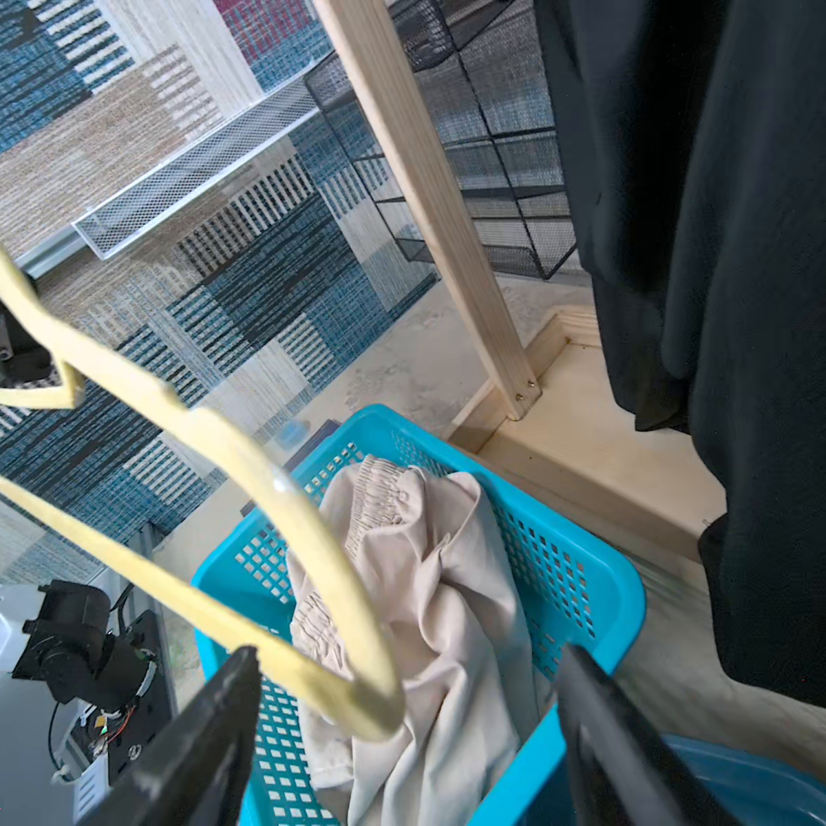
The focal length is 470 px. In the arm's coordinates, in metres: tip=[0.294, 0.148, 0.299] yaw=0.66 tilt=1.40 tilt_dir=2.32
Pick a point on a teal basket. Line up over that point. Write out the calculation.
Teal basket: at (579, 586)
Spot straight below the gripper: below the picture
Error right in the picture ~ 0.018 m
Error up in the picture ~ 0.138 m
Picture right, in the arm's axes = (cos(yaw), sin(yaw)) = (cos(0.66), sin(0.66)) = (0.790, 0.613)
Picture up, in the arm's axes = (-sin(yaw), cos(yaw)) = (-0.613, 0.790)
Move = error right * picture right + error up * picture up = 0.018 * (0.790, 0.613) + 0.138 * (-0.613, 0.790) = (-0.070, 0.120) m
New position = tip + move = (0.294, 0.148) + (-0.070, 0.120) = (0.224, 0.268) m
Distance to move = sqrt((-0.070)**2 + 0.120**2) = 0.139 m
Lined up to begin with (within 0.02 m)? 0.139 >= 0.02, so no
